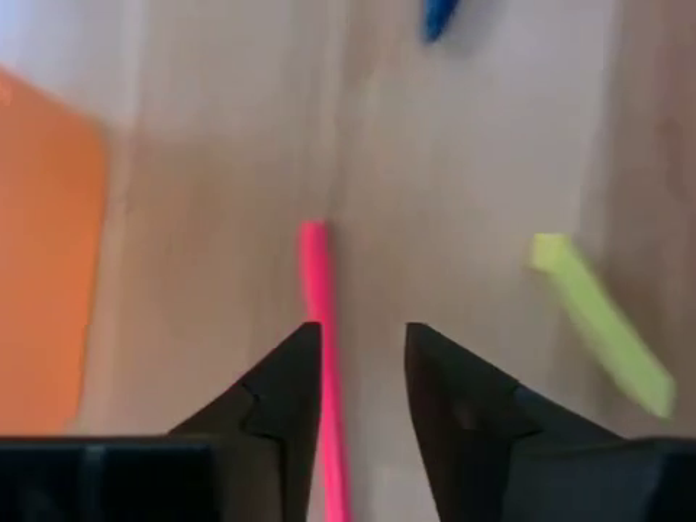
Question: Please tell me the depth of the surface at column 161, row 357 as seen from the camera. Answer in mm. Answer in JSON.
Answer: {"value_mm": 153}

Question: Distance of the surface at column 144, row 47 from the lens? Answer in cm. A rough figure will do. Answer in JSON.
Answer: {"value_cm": 15}

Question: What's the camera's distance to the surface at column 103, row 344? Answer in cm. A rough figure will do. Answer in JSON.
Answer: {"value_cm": 16}

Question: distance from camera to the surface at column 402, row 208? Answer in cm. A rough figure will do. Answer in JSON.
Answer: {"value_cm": 14}

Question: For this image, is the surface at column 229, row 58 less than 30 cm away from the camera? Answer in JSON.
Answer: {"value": true}

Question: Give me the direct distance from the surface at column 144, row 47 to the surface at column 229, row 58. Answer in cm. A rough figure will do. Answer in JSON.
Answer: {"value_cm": 3}

